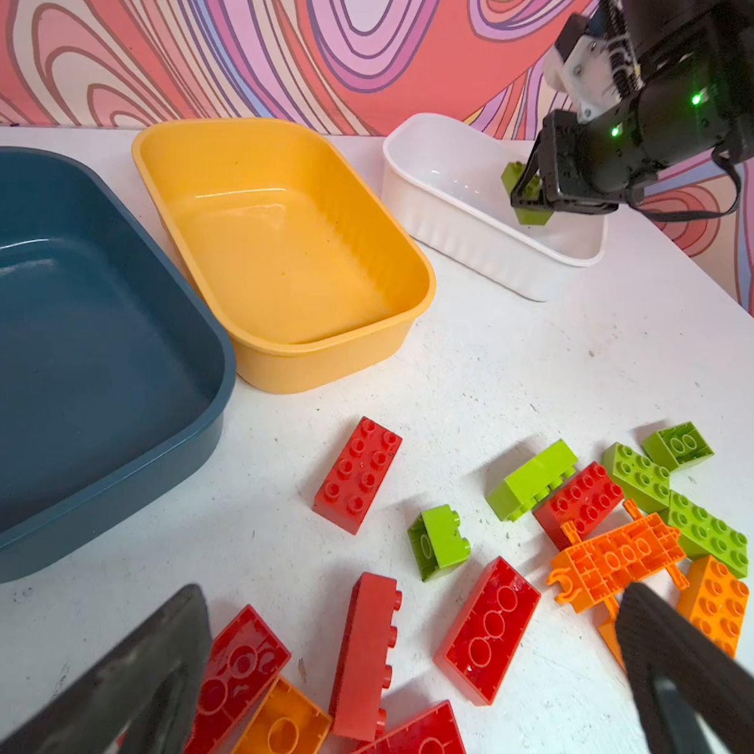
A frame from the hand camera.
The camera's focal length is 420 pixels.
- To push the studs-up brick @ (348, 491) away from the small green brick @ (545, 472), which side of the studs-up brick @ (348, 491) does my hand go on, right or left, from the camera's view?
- Right
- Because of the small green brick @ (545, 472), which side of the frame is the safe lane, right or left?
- Left
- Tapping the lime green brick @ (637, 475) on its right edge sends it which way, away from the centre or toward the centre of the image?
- Toward the centre
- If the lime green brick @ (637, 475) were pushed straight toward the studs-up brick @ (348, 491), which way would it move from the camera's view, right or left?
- Left
